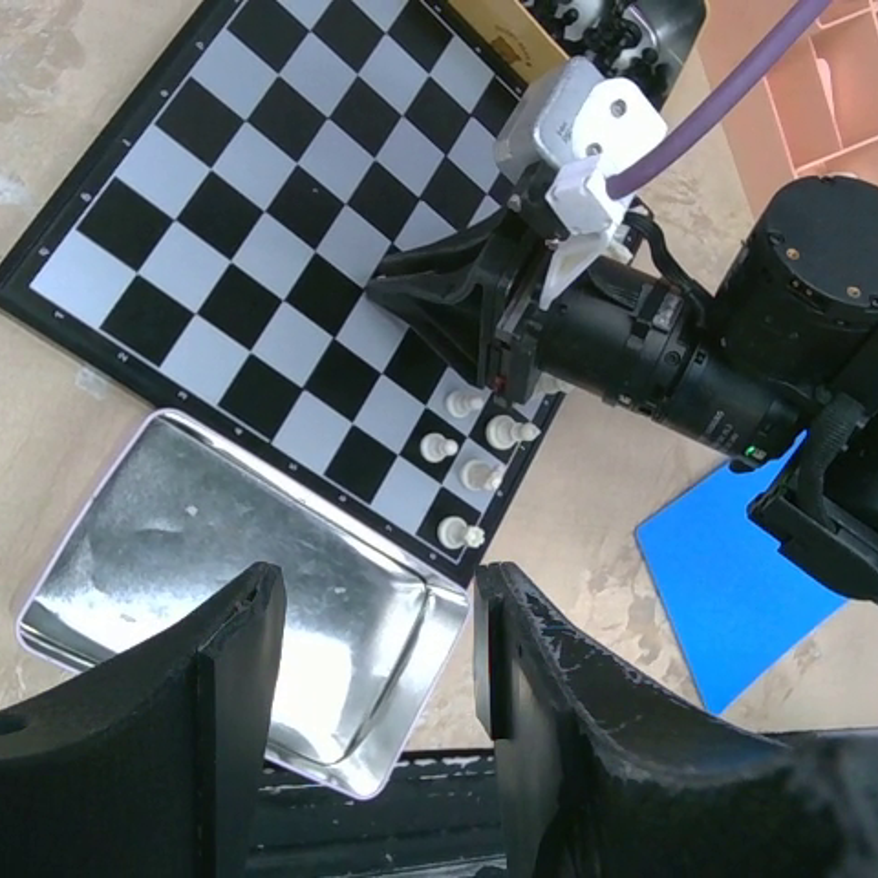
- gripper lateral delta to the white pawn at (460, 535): 0.024 m right
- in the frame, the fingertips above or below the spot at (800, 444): below
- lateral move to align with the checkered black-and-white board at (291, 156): 0.062 m left
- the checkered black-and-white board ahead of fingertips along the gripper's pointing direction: 0.292 m
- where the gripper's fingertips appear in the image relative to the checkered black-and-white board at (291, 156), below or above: below
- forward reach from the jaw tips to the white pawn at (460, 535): 0.177 m
